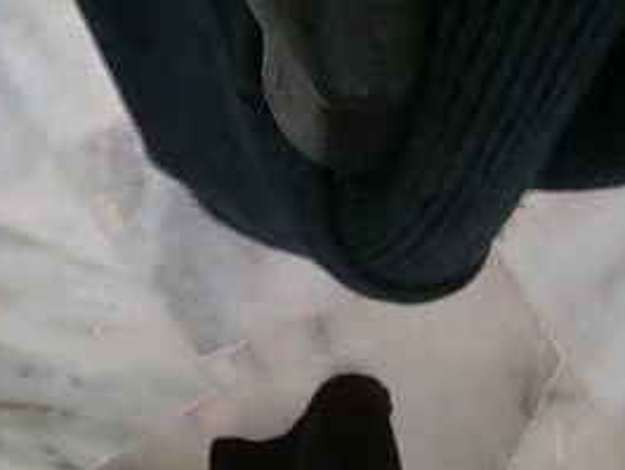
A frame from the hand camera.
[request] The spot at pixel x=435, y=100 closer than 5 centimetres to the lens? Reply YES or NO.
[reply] NO.
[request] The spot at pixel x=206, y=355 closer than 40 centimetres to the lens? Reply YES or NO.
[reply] NO.
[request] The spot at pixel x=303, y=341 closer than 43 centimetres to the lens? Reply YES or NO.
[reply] NO.
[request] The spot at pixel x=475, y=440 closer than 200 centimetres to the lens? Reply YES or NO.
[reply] YES.
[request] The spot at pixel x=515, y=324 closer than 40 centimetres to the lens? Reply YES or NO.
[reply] NO.
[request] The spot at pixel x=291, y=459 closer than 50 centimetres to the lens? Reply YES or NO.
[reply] NO.
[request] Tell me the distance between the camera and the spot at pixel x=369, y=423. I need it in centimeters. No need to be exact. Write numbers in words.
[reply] Eighty-five centimetres.
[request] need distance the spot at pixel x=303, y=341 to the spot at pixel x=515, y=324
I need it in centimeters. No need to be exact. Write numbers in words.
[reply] Twenty-one centimetres.
